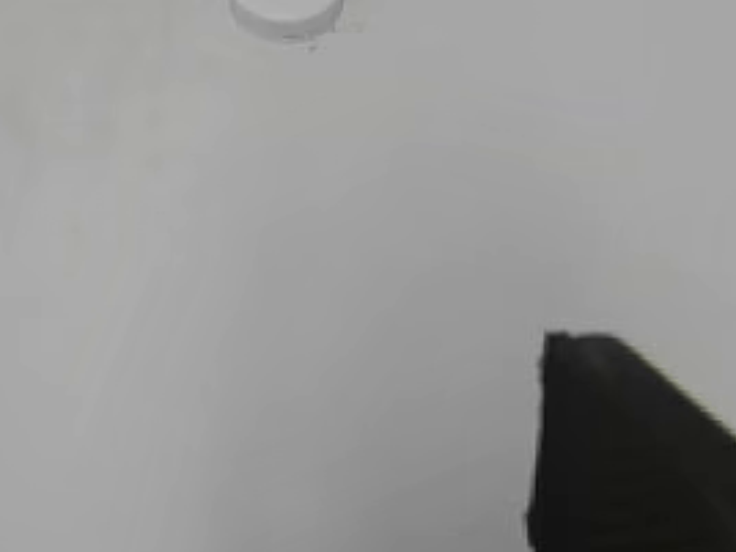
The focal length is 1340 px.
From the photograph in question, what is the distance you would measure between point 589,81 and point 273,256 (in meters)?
0.13

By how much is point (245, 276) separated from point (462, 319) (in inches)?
2.60

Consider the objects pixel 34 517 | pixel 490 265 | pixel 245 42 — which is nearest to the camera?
pixel 34 517

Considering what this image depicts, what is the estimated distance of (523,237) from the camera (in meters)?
0.42

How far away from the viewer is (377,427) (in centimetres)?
38.6

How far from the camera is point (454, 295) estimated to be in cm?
41.0

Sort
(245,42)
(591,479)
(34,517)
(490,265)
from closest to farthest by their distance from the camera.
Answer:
(591,479), (34,517), (490,265), (245,42)

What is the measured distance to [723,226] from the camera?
0.43 meters

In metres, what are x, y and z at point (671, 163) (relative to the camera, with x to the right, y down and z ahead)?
(0.096, -0.036, 0.440)

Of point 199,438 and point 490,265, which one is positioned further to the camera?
point 490,265

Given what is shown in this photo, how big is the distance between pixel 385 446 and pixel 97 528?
0.270 ft

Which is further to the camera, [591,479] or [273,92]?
[273,92]

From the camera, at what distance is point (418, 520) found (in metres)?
0.37

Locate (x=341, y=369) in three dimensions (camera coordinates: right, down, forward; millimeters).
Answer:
(-8, 27, 394)

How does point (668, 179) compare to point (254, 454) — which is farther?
point (668, 179)

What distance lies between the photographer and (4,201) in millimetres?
416

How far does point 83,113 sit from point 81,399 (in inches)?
4.08

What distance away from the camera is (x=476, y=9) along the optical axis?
47.0 cm

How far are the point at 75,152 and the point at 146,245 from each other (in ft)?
0.14

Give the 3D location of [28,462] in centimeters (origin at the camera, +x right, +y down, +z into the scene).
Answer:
(-9.4, 5.2, 37.2)

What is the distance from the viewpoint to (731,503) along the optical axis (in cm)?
9.3

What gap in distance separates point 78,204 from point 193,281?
0.153 ft

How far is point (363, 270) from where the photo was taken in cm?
41.2
